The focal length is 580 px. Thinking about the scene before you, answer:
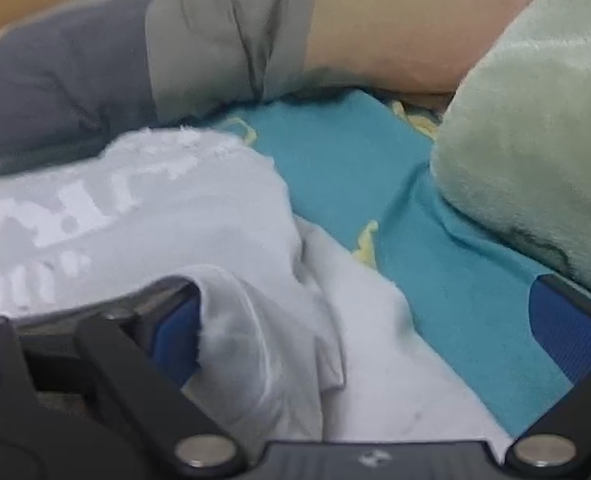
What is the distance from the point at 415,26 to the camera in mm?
433

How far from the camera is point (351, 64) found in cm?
44.1

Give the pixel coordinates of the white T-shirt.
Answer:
(96,224)

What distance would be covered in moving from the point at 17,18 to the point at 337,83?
0.494m

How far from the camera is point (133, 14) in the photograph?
1.522ft

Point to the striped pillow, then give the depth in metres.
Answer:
[179,36], 0.448 metres

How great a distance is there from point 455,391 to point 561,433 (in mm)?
122

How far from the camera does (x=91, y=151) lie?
1.480 feet

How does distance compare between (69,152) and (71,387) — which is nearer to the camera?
(71,387)

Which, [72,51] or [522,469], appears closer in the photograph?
[522,469]

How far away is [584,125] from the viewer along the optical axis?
0.646 ft

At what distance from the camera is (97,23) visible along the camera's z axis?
46.6 cm

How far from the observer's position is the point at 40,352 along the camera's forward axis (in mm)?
91

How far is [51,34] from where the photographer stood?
470 mm

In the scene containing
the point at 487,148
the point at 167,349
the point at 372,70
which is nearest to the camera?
the point at 167,349

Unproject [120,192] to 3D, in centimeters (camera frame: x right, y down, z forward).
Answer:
(-8.9, -2.2, 28.4)

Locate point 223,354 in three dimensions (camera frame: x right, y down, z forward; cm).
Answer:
(-1.7, 2.8, 13.7)

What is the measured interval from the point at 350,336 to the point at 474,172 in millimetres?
106

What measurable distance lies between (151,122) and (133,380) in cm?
40.3
